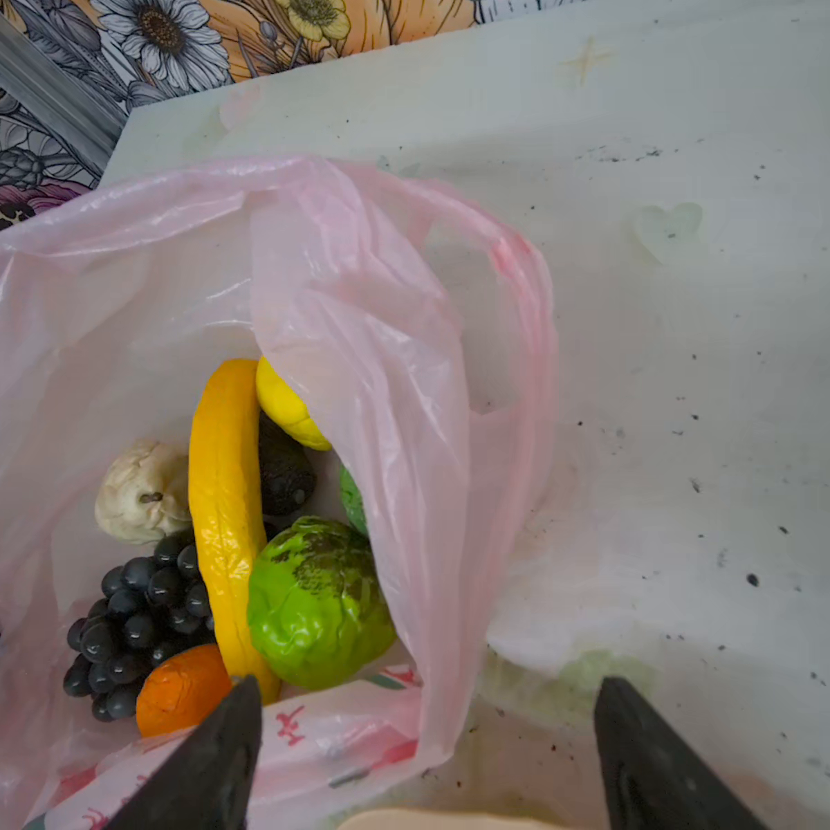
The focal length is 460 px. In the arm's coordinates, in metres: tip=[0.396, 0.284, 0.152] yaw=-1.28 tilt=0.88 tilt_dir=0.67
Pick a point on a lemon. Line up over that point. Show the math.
Lemon: at (285, 409)
Going straight down, the gripper lands at: (547, 650)
Gap right in the image ~ -0.113 m
Gap up in the image ~ 0.109 m
Image right, in the arm's axes = (cos(yaw), sin(yaw)) = (cos(-1.28), sin(-1.28)) = (0.287, -0.958)
Image up, in the arm's axes = (-sin(yaw), cos(yaw)) = (0.958, 0.287)
Move = gap right * image right + gap up * image up = -0.113 * (0.287, -0.958) + 0.109 * (0.958, 0.287) = (0.072, 0.140) m
Target = tip + move = (0.396, 0.284) + (0.072, 0.140) = (0.468, 0.424) m
Distance to move = sqrt(0.072**2 + 0.140**2) = 0.157 m
Already lined up (within 0.02 m)? 0.157 >= 0.02, so no
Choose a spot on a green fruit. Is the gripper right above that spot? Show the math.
Green fruit: at (317, 603)
Going straight down, the gripper lands at: (547, 650)
Gap right in the image ~ -0.080 m
Gap up in the image ~ 0.020 m
Image right, in the arm's axes = (cos(yaw), sin(yaw)) = (cos(-1.28), sin(-1.28)) = (0.287, -0.958)
Image up, in the arm's axes = (-sin(yaw), cos(yaw)) = (0.958, 0.287)
Move = gap right * image right + gap up * image up = -0.080 * (0.287, -0.958) + 0.020 * (0.958, 0.287) = (-0.004, 0.082) m
Target = tip + move = (0.396, 0.284) + (-0.004, 0.082) = (0.392, 0.366) m
Distance to move = sqrt((-0.004)**2 + 0.082**2) = 0.082 m
Lined up (within 0.02 m)? 0.082 >= 0.02, so no
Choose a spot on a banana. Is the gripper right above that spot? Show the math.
Banana: at (224, 502)
Going straight down, the gripper lands at: (547, 650)
Gap right in the image ~ -0.132 m
Gap up in the image ~ 0.064 m
Image right, in the arm's axes = (cos(yaw), sin(yaw)) = (cos(-1.28), sin(-1.28)) = (0.287, -0.958)
Image up, in the arm's axes = (-sin(yaw), cos(yaw)) = (0.958, 0.287)
Move = gap right * image right + gap up * image up = -0.132 * (0.287, -0.958) + 0.064 * (0.958, 0.287) = (0.023, 0.145) m
Target = tip + move = (0.396, 0.284) + (0.023, 0.145) = (0.419, 0.429) m
Distance to move = sqrt(0.023**2 + 0.145**2) = 0.147 m
Lined up (within 0.02 m)? 0.147 >= 0.02, so no
